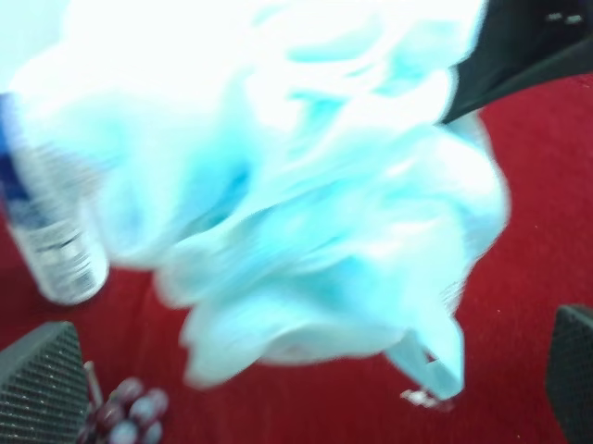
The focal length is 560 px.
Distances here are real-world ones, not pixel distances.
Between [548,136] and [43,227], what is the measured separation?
517mm

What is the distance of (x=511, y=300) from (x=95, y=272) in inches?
13.62

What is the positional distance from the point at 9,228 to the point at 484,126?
19.03 inches

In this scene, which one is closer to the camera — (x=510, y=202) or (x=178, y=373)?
(x=178, y=373)

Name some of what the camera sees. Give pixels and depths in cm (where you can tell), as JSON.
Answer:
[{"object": "blurred pouf", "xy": [297, 203]}, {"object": "white bottle", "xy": [46, 232], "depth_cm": 38.9}]

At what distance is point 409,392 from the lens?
432 millimetres

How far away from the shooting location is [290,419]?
16.13 inches

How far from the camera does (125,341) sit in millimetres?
434

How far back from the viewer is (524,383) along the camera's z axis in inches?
17.55

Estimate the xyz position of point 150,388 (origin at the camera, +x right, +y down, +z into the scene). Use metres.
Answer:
(-0.108, 0.120, 0.413)

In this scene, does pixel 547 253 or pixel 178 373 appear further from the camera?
pixel 547 253

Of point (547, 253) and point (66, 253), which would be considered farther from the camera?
point (547, 253)

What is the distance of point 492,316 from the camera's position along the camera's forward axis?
1.572ft

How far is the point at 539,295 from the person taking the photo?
49.8 centimetres

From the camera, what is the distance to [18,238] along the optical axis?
0.40 m

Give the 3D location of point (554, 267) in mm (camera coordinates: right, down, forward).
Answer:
(232, 40, 518)

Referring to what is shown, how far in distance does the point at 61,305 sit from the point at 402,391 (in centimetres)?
27.3

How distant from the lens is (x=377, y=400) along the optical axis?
42.5cm
